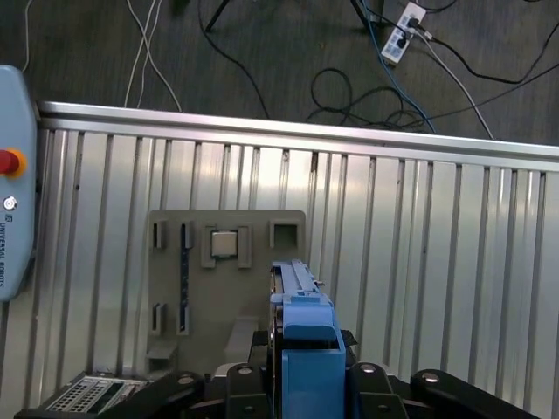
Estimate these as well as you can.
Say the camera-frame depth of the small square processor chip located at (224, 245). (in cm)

45.2 cm

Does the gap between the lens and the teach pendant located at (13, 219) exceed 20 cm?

yes

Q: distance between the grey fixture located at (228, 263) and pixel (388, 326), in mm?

234 mm

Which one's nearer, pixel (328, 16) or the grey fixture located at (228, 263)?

the grey fixture located at (228, 263)

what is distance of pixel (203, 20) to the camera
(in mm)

1317 mm

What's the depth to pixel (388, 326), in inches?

18.6 in

